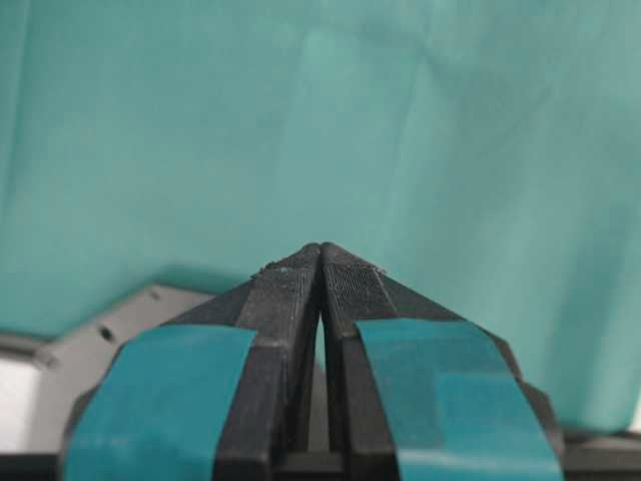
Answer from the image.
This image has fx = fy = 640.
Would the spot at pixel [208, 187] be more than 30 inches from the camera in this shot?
no

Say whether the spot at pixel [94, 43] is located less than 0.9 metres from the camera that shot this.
yes

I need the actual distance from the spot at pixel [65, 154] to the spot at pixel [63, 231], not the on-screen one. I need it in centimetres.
about 5.0 centimetres

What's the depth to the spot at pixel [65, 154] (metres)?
about 0.403 metres

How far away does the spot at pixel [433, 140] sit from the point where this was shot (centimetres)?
about 43.2 centimetres

